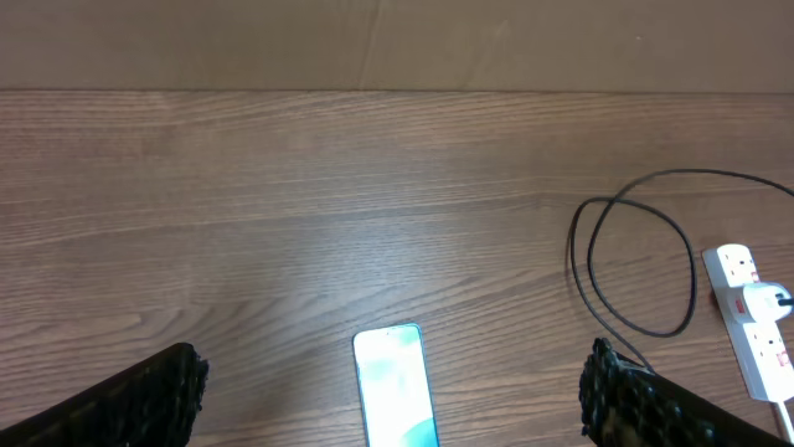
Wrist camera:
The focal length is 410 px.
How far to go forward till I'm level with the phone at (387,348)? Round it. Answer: 27cm
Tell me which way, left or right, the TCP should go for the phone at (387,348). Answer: Left
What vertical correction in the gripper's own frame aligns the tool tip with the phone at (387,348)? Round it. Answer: 24cm down
